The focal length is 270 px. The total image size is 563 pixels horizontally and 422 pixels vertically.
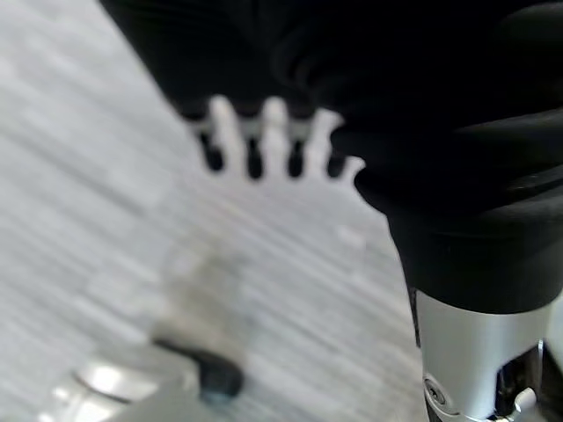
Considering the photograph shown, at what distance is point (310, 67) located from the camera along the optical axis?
0.072 m

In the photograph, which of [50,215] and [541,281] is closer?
[541,281]

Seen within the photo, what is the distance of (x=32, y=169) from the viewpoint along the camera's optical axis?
0.535 metres

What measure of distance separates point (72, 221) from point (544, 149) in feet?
2.116

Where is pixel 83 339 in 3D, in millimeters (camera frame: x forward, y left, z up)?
(463, 341, -188)

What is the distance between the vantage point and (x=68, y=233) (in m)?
0.509

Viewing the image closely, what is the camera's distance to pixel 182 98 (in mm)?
105

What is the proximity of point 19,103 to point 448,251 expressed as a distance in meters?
0.823

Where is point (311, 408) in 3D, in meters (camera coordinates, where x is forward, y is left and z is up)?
(0.484, -0.043, -0.317)

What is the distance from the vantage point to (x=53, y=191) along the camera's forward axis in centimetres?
52.8

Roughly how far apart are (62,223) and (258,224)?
1.177 feet

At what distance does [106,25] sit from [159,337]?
0.731 meters

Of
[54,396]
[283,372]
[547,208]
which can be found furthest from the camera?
[283,372]

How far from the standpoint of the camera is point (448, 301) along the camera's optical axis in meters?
0.094

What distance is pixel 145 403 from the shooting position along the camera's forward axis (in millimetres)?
228

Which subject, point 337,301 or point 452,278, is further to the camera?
point 337,301

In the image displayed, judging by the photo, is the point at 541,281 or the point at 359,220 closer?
the point at 541,281

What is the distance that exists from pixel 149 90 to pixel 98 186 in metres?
0.251

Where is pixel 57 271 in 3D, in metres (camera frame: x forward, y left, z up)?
(0.488, 0.405, -0.078)

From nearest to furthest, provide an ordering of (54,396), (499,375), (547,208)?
(547,208)
(499,375)
(54,396)

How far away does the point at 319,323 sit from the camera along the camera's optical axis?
527 millimetres

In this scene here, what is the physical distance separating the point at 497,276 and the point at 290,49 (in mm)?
86

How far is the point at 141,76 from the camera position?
633 mm
